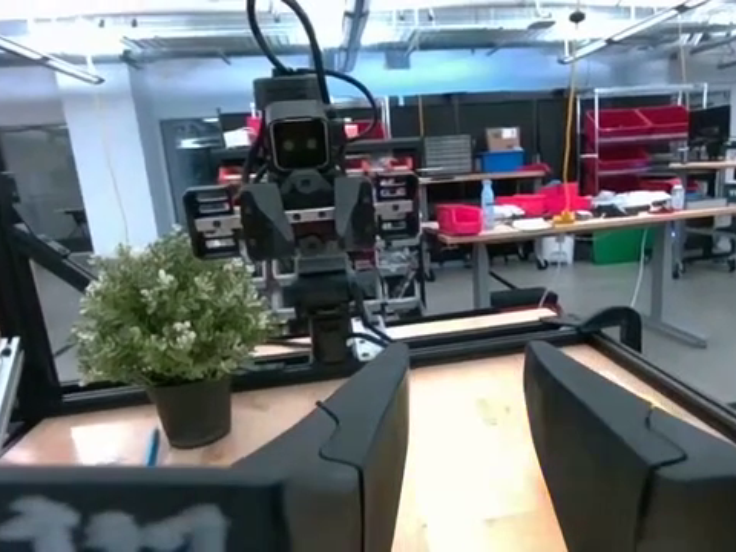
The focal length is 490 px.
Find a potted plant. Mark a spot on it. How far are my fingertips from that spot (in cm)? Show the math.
Where the fingertips would meet: pixel (466, 361), depth ≈ 10.9 cm
Potted plant: pixel (175, 322), depth ≈ 45.4 cm
Ahead = object depth − fingertip depth = 45.4 − 10.9 = 34.5 cm
Right of the fingertips ≈ -23.6 cm
Down from the fingertips ≈ 2.4 cm
Straight-line distance = √(ahead² + right² + down²) = √(34.5² + (-23.6)² + 2.4²) = 41.9 cm
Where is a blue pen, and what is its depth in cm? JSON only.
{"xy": [155, 436], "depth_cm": 54.4}
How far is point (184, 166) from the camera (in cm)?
486.9
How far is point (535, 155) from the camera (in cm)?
493.8
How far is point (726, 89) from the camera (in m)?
5.128
